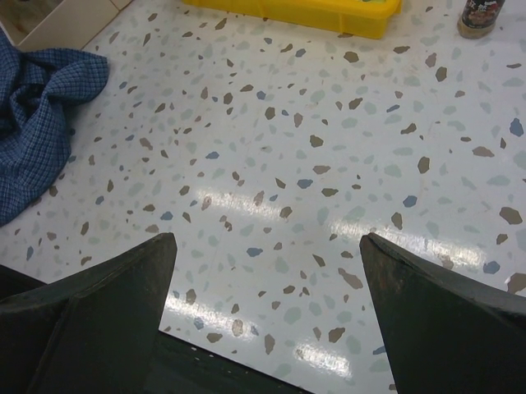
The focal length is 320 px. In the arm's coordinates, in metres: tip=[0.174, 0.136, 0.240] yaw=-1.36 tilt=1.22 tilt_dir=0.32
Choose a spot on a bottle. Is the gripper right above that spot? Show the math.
Bottle: pixel (477, 20)
Going straight down, the gripper lands at: (328, 282)
Offset right in the image ≈ 0.190 m
Offset up in the image ≈ 0.281 m
Image right, in the arm's axes = (cos(yaw), sin(yaw)) = (cos(-1.36), sin(-1.36)) = (0.209, -0.978)
Image up, in the arm's axes = (-sin(yaw), cos(yaw)) = (0.978, 0.209)
Move = offset right · image right + offset up · image up = 0.190 · (0.209, -0.978) + 0.281 · (0.978, 0.209) = (0.315, -0.127) m
New position = tip + move = (0.174, 0.136) + (0.315, -0.127) = (0.489, 0.009) m
Length of the move = √(0.315² + (-0.127)²) = 0.340 m
Lined up (within 0.02 m)? 0.340 ≥ 0.02, so no
